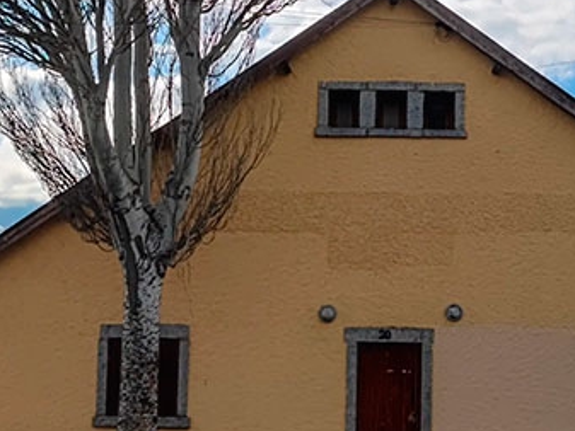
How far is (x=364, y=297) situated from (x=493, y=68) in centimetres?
424

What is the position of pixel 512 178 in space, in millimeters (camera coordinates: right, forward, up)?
(3611, 19204, 604)

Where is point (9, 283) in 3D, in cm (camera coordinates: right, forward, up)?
(-446, 1977, -110)

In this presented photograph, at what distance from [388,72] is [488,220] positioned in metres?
2.92

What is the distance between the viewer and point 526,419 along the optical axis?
1876 cm

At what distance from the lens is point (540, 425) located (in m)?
18.7

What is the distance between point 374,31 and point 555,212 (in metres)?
4.15

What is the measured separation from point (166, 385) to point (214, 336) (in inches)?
43.4

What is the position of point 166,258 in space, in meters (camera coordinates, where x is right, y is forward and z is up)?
(-1.66, 16.76, -0.59)

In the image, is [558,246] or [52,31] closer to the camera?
[52,31]

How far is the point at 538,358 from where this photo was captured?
61.8 ft

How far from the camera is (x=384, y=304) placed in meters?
19.1

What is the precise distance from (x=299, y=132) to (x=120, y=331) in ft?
14.1

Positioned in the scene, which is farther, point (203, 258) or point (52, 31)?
point (203, 258)

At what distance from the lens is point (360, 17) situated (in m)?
19.7

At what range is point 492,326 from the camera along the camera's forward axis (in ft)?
62.1

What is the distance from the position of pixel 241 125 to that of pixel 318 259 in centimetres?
247

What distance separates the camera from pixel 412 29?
19.6 meters

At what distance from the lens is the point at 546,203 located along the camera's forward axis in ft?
62.7

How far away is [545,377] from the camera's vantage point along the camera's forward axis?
1880 cm
